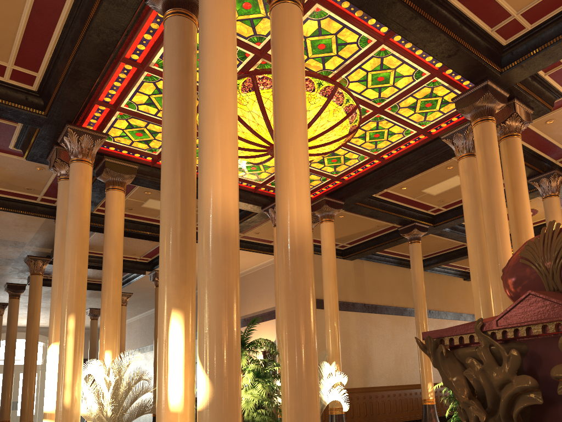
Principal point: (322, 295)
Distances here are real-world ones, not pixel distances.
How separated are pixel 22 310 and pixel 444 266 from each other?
70.5 ft

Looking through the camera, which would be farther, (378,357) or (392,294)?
(392,294)

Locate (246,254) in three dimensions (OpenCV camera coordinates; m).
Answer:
(-2.63, -1.52, 17.31)

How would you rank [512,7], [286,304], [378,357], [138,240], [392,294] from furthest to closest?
[392,294] > [378,357] > [138,240] > [512,7] > [286,304]

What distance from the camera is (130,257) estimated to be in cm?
1655

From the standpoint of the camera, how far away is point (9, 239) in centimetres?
1438

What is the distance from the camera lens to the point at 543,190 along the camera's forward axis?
1099 cm

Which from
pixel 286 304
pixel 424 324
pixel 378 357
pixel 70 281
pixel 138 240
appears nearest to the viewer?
pixel 286 304

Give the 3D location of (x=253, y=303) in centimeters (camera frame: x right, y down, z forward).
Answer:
(-256, 27, 1887)

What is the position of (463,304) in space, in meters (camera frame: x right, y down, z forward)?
(6.61, 0.36, 21.75)

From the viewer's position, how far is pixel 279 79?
4.84m

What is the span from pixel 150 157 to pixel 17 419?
26594 millimetres

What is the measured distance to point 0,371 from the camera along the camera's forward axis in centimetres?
2912

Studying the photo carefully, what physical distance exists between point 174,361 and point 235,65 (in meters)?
2.76

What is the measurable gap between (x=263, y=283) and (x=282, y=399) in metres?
14.4

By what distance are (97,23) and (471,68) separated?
5.15 m

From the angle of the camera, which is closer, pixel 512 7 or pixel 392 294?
pixel 512 7

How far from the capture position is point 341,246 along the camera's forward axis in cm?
1674

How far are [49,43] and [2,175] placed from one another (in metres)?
4.78

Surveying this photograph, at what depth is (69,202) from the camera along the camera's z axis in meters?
7.90

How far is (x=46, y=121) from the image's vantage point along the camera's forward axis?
780cm

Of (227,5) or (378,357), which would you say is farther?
(378,357)

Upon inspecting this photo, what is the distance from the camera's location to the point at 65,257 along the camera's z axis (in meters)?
7.73
